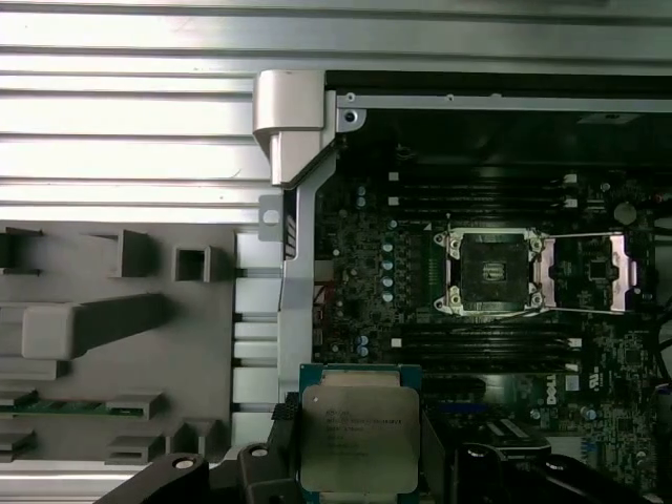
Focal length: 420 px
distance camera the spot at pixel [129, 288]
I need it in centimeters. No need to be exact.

36 centimetres

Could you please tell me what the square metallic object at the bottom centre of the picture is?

A computer processor (CPU)

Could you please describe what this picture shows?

A robot gripper holds a computer processor near an open Dell computer with its motherboard exposed, beside a grey tray holding other parts on a ridged metal surface.

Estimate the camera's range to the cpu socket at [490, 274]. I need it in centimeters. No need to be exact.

35 centimetres

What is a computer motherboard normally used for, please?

Connecting a computer's components together

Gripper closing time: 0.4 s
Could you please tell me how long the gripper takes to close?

0.4 s

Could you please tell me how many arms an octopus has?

An octopus has eight arms.

